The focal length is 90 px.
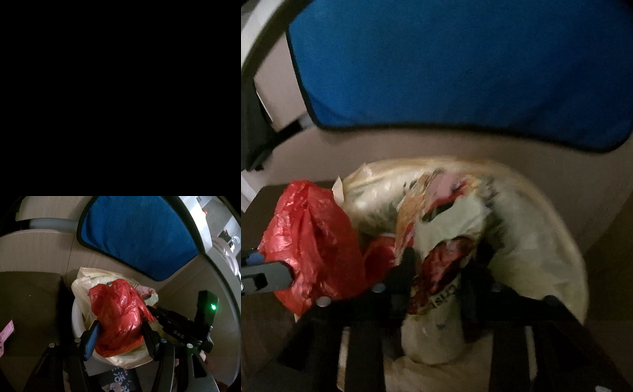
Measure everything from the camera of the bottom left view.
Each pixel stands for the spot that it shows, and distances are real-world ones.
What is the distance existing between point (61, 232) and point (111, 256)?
12.9 cm

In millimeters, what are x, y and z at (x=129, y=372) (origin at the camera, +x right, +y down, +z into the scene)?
(48, 430, 403)

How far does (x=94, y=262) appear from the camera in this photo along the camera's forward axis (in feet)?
0.682

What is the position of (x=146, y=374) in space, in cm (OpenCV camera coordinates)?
(15.4, 45.9, 39.8)

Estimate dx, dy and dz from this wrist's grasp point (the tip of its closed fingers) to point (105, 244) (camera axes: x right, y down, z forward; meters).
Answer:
(-0.031, -0.144, 0.036)

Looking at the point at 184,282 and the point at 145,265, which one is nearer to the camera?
the point at 145,265

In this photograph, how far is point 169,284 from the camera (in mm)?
390

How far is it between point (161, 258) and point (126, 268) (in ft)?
0.367

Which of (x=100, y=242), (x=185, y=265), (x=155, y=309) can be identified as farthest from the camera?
(x=185, y=265)

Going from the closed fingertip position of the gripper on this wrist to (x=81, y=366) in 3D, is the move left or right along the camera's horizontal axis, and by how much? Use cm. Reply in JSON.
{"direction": "left", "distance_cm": 2.8}

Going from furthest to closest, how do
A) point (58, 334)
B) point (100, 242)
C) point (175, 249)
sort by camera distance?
1. point (175, 249)
2. point (100, 242)
3. point (58, 334)

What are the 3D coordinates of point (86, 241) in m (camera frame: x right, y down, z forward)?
(-0.066, -0.107, 0.143)

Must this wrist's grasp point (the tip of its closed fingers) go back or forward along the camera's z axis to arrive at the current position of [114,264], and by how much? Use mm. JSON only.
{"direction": "forward", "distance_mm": 103}

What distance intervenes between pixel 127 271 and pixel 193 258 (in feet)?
0.935

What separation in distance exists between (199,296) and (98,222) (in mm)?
237

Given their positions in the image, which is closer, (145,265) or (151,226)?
(151,226)

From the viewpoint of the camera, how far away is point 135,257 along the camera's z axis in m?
0.220

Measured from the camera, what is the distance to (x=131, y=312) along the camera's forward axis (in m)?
0.104

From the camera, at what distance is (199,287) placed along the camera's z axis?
26.9 cm

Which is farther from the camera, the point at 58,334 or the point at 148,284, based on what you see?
the point at 148,284

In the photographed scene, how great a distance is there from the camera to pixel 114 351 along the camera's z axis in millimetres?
100

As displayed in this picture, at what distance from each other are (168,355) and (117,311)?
0.070m

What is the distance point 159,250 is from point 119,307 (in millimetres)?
203

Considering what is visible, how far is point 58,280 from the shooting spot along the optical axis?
188mm

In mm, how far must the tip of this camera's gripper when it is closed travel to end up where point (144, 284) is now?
257

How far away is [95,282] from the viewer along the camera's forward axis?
0.208 metres

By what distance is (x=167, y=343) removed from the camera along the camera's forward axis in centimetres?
6.8
